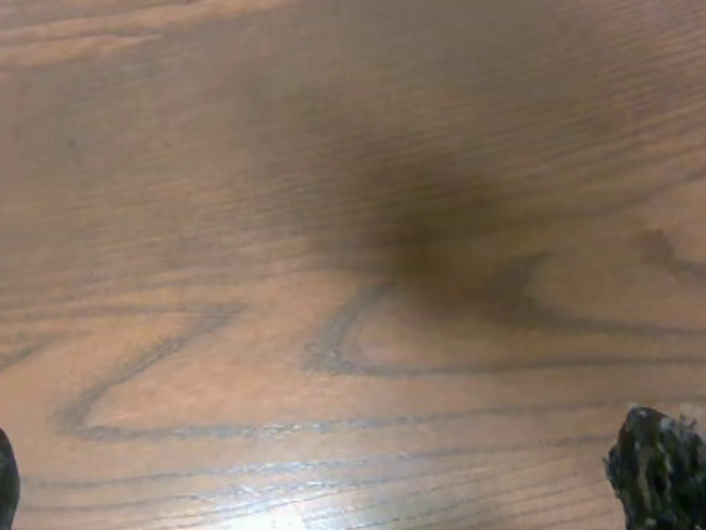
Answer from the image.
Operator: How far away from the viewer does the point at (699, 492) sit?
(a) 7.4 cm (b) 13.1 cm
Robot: a
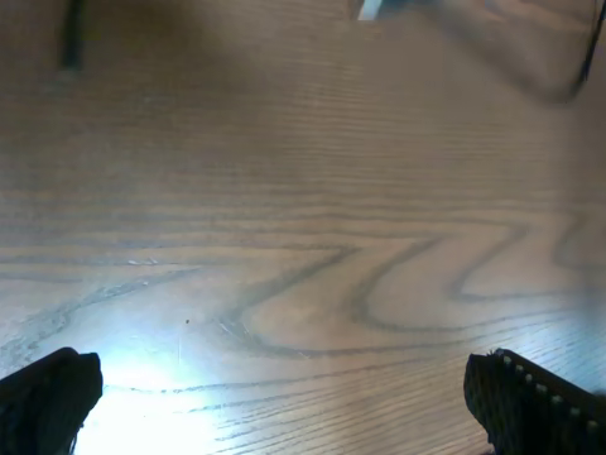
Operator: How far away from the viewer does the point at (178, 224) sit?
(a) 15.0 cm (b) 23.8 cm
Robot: b
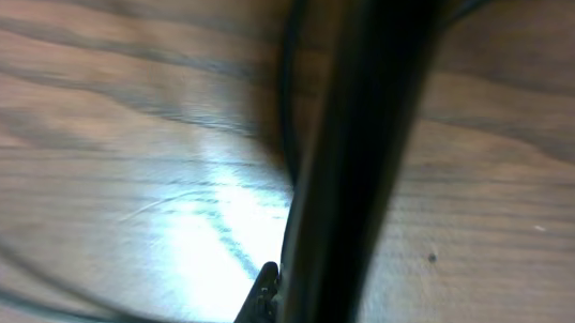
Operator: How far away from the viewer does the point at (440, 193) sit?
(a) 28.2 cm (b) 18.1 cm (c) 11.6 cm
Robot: c
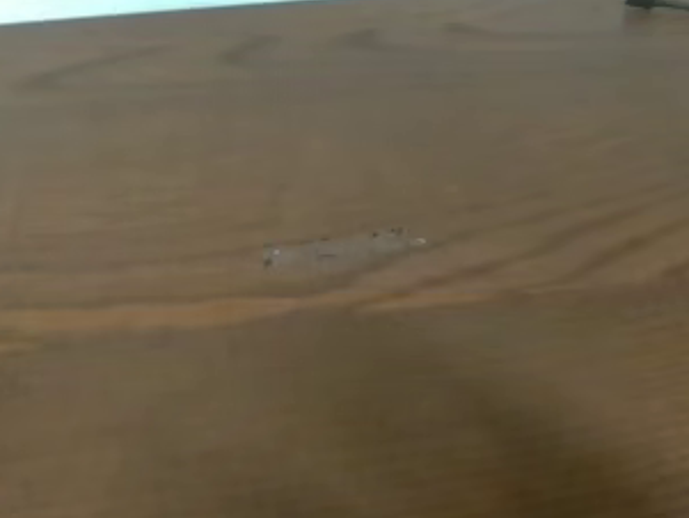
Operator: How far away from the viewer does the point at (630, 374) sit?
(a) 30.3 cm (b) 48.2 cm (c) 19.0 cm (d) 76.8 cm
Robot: a
